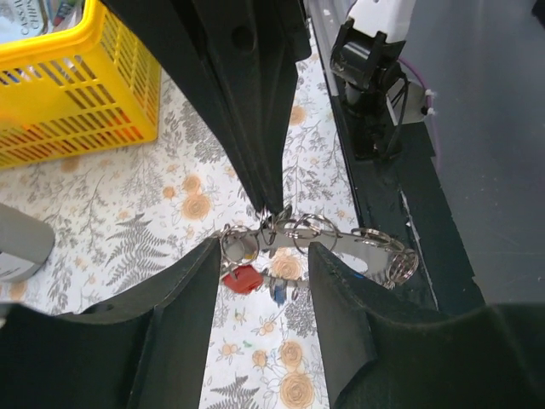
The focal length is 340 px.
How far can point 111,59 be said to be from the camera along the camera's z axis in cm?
41.7

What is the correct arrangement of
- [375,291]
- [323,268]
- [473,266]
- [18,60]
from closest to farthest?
[375,291], [323,268], [18,60], [473,266]

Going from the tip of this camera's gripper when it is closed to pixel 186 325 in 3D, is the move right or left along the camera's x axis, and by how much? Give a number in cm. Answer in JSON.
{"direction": "left", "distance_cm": 1.9}

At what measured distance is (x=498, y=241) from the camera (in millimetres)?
428

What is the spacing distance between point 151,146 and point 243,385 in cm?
40.7

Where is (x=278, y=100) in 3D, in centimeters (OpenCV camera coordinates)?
(0.6, -5.3, 16.4)

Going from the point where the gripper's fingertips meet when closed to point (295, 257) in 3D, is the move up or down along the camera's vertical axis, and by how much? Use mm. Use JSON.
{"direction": "down", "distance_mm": 51}

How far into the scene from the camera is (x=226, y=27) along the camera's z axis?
116 mm

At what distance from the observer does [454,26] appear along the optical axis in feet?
1.926

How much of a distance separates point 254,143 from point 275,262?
0.335 metres

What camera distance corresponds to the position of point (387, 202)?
472 millimetres

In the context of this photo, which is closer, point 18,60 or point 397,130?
point 18,60

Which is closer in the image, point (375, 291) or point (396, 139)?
point (375, 291)

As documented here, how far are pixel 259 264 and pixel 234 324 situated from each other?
0.279ft

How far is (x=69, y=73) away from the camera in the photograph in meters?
0.406

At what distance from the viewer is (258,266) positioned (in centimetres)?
46.5

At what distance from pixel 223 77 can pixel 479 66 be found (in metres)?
0.585

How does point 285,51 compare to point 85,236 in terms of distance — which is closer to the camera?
point 285,51

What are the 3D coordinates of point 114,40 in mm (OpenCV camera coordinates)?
(-199, -220, 436)

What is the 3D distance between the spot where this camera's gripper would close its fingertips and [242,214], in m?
0.352

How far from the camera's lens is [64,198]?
1.849 ft

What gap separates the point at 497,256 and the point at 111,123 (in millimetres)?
574

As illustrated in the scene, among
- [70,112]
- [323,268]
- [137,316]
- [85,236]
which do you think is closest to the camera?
[137,316]

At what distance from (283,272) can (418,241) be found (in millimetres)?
185

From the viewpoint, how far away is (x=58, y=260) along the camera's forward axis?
20.36 inches

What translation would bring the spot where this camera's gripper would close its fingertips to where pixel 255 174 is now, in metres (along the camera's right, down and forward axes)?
(-0.003, -0.033, 0.005)

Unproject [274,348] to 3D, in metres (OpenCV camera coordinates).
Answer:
(0.011, 0.176, 0.417)
